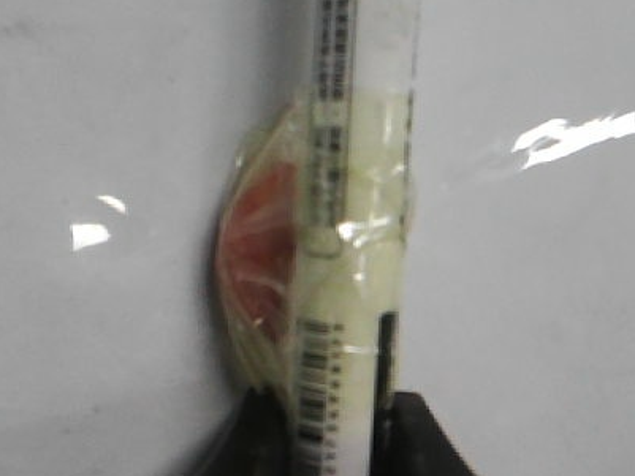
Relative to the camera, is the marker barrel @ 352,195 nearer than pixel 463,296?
Yes.
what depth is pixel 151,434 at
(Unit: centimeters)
Approx. 10.9cm.
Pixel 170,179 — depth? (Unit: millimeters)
Approx. 108mm.
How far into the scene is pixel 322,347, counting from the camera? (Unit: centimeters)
Approx. 9.4cm.
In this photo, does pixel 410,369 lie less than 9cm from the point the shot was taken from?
No.
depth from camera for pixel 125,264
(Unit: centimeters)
Approx. 10.6cm.
